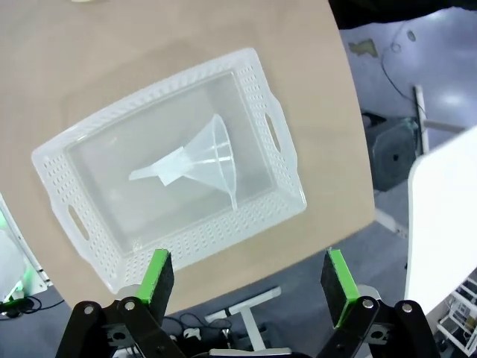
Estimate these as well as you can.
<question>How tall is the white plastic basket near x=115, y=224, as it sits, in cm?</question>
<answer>7.1</answer>
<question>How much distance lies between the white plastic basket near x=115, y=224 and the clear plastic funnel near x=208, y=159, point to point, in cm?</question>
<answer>16.7</answer>
